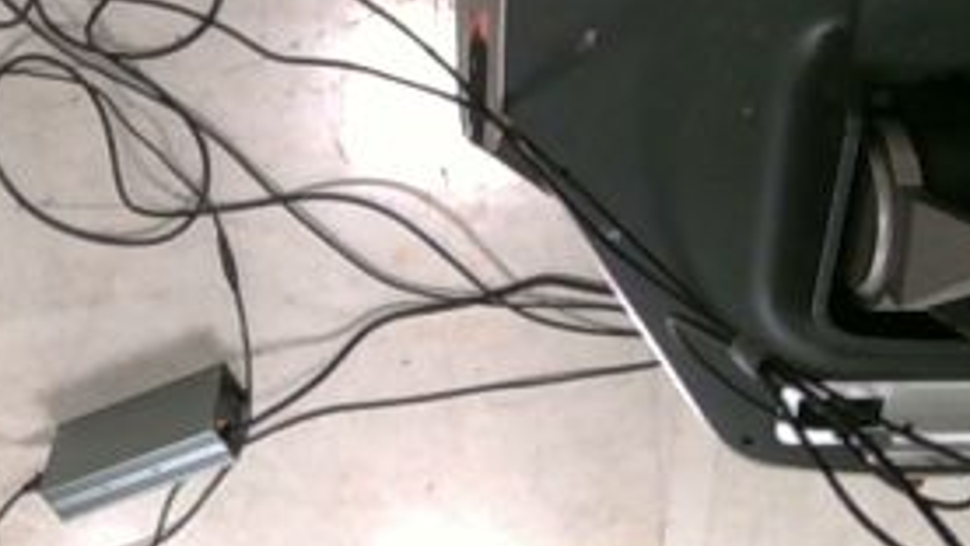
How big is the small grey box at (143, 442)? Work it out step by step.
True size ≈ 22.8 cm
Endpoints: (44, 480), (244, 405)
Size in pixels = √((244 − 44)² + (480 − 405)²) = 214 px
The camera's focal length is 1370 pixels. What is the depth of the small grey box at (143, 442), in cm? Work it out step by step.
Distance from the camera = focal length × true size ÷ size in pixels = 1370 × 22.8 ÷ 214 = 146.0 cm
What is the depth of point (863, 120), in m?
0.879
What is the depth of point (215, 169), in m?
1.345
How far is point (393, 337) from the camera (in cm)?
143.7
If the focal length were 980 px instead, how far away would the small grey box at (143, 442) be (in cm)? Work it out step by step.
Distance from the camera = focal length × true size ÷ size in pixels = 980 × 22.8 ÷ 214 = 104.4 cm
